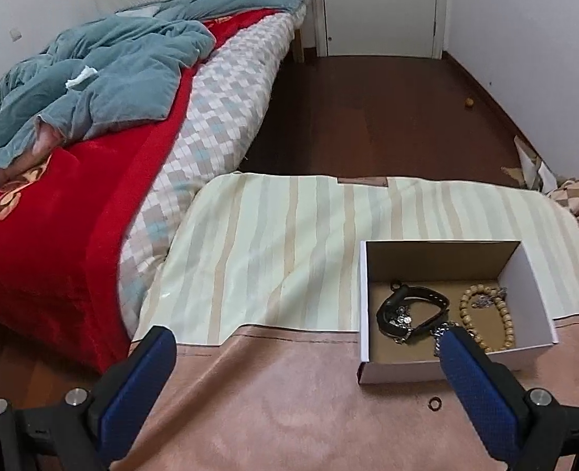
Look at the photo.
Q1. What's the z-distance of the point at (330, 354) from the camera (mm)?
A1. 299

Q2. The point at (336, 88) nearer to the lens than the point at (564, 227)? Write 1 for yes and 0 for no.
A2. 0

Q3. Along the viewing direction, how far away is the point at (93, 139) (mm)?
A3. 574

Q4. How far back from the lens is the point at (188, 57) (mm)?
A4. 699

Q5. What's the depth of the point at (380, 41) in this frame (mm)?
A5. 1925

